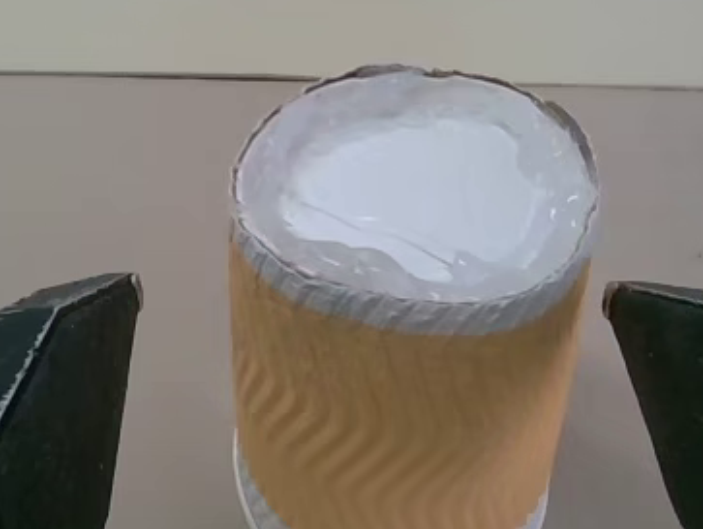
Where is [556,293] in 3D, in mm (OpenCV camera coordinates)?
(28, 4, 107)

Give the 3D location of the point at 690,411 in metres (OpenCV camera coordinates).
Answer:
(0.037, 0.016, 0.086)

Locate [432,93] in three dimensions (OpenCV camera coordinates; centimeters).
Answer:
(1.4, -2.9, 12.9)

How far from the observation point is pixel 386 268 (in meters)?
0.103

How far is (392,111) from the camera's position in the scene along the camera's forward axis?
12.6cm

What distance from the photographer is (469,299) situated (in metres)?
0.100

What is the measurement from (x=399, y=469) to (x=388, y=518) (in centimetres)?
1.1

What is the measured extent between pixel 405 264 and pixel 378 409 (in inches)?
0.86

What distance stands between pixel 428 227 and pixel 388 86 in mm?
32

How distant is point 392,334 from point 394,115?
0.135 feet

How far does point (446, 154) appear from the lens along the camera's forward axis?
0.121 meters

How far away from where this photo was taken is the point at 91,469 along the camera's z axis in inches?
3.10

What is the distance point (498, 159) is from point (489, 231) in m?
0.016

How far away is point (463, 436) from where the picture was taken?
11.3 cm

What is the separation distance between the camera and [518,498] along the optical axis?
0.426ft

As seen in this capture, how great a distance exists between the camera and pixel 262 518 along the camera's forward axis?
0.445ft

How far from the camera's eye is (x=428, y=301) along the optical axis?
3.92 inches
